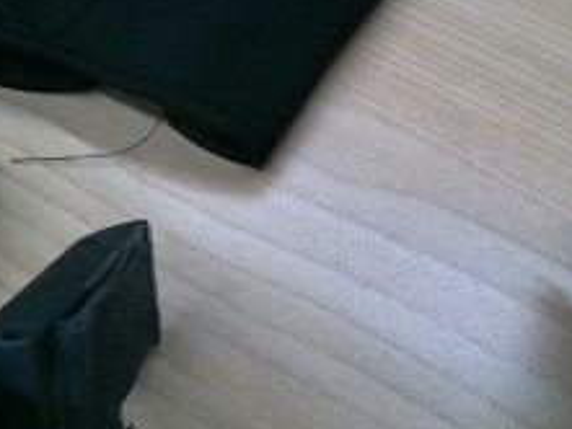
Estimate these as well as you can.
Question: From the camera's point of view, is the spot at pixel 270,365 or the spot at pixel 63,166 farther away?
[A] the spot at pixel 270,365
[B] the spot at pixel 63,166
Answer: [B]

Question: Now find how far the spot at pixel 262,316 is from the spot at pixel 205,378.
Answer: 0.015 meters.

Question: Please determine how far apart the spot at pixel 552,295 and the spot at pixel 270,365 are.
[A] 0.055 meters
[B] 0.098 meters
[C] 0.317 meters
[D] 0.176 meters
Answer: [A]

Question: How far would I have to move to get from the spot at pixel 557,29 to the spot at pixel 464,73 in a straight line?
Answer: 0.030 meters.

